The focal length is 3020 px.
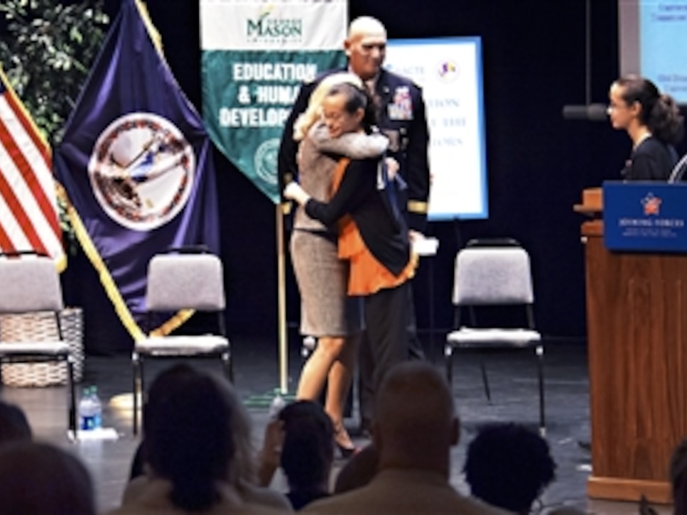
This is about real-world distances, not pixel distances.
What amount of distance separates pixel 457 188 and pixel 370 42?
12.9 ft

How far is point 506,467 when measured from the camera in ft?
18.6

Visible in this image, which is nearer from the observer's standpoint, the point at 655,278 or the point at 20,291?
the point at 655,278

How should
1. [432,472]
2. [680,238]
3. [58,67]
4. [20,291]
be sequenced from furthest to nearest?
[58,67] → [20,291] → [680,238] → [432,472]

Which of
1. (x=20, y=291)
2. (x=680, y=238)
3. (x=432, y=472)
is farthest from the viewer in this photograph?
(x=20, y=291)

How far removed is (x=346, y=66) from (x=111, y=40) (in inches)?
63.5

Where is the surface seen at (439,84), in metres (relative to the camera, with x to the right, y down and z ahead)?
(0.53, -0.96, 16.78)

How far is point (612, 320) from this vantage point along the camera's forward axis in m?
10.8

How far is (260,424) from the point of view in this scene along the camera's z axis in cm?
1445

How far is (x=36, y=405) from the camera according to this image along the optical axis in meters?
15.8

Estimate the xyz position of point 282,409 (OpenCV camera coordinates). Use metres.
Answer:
(-0.14, 0.35, 7.00)

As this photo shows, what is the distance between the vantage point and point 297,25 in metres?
15.2

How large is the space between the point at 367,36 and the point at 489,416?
256 cm

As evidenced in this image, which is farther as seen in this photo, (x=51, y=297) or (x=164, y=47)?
(x=164, y=47)

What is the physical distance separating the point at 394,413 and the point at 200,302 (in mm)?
8799

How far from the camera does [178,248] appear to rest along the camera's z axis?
15.4 metres

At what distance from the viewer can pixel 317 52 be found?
15.1 m

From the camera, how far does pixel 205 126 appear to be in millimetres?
15806

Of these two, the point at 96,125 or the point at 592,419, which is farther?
the point at 96,125

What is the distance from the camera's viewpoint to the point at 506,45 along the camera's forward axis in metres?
19.2

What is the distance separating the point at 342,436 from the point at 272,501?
6866mm

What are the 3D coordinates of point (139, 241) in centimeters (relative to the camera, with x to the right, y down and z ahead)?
(-111, -8, 1635)

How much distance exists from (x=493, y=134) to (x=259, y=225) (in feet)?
5.74
